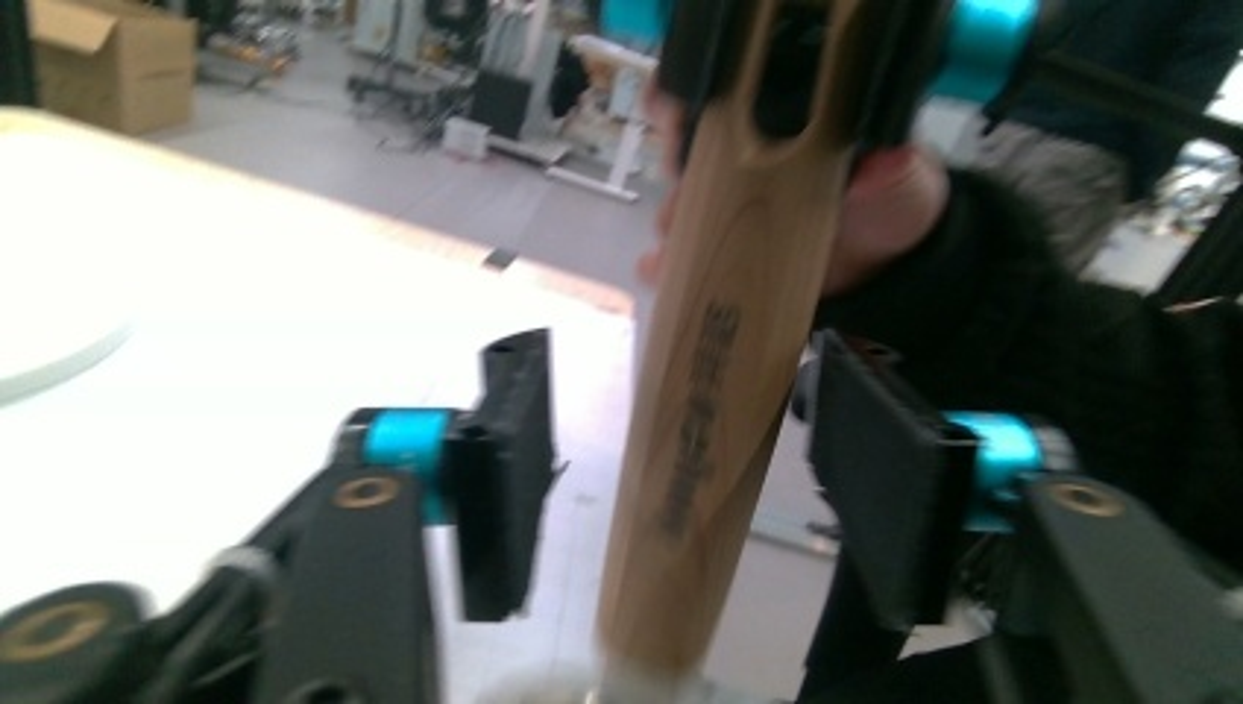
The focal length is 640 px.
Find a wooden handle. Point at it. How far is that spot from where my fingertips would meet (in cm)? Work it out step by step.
Where the fingertips would meet: at (676, 394), depth ≈ 11.4 cm
Wooden handle: at (760, 186), depth ≈ 11.3 cm
Forward = object depth - fingertip depth = 11.3 - 11.4 = -0.1 cm
Right of the fingertips ≈ 1.5 cm
Down from the fingertips ≈ -3.7 cm
Distance = √(forward² + right² + down²) = √((-0.1)² + 1.5² + (-3.7)²) = 4.0 cm
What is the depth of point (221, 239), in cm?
44.7
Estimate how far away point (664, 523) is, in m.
0.118
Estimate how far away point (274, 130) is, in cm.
262.6
